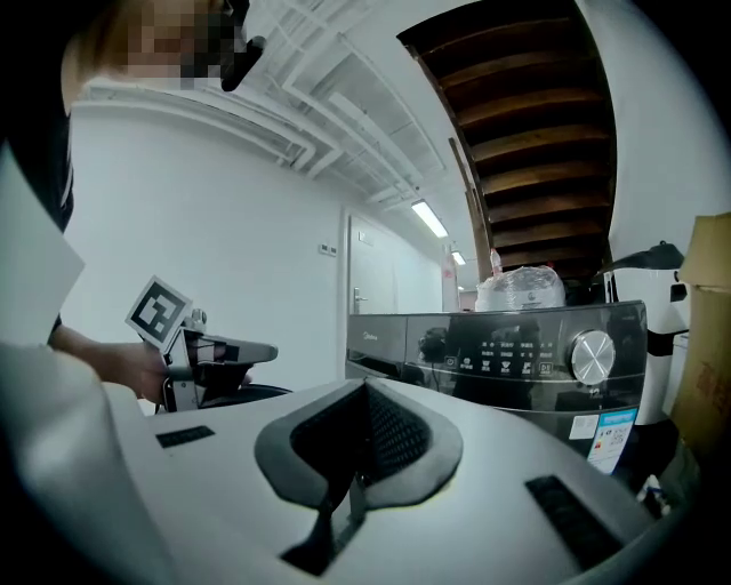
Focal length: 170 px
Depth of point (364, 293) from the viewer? Maybe 2.00 metres.
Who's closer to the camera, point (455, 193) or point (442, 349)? Point (442, 349).
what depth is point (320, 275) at Maybe 1.59 metres.
